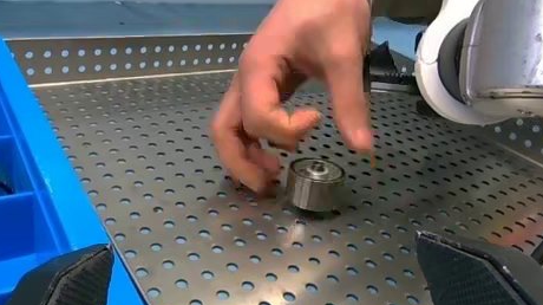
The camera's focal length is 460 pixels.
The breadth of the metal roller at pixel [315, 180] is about 0.040 m.
